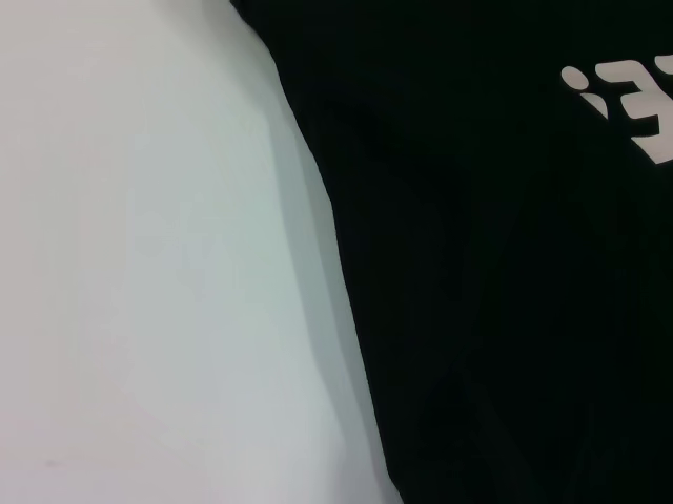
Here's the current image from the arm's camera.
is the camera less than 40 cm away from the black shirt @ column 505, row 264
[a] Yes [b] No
a
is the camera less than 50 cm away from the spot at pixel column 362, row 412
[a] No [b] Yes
b
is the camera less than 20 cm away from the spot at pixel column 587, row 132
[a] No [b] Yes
a
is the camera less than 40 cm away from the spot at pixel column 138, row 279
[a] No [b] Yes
b
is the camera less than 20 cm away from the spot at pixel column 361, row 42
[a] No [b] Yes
a
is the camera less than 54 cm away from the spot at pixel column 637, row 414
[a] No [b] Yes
b
